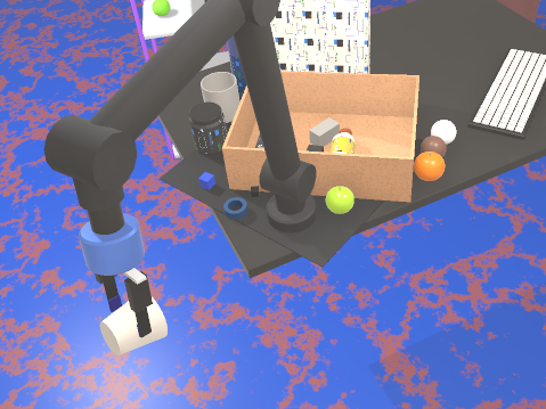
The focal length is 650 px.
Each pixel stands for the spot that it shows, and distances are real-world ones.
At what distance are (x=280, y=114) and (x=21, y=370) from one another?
1.477 meters

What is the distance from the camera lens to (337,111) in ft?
5.297

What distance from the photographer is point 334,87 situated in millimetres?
1566

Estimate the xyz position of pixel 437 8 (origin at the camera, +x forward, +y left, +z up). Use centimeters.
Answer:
(195.7, -49.7, 59.3)

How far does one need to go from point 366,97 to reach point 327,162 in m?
0.301

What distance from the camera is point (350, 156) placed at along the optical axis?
4.351ft

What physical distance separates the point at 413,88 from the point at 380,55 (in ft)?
1.029

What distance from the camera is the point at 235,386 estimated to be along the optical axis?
79.30 inches

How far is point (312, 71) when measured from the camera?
160.3 cm

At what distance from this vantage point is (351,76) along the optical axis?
60.47 inches

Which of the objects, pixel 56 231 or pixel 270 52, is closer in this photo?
pixel 270 52

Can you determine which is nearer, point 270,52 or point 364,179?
point 270,52

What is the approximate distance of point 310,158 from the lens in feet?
4.436

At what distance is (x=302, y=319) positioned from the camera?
216.9 cm

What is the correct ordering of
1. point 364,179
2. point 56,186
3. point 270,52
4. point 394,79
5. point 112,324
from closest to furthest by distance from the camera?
point 112,324, point 270,52, point 364,179, point 394,79, point 56,186

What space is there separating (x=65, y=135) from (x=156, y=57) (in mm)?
165

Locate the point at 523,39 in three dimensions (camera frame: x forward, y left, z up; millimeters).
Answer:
(1792, -693, 457)
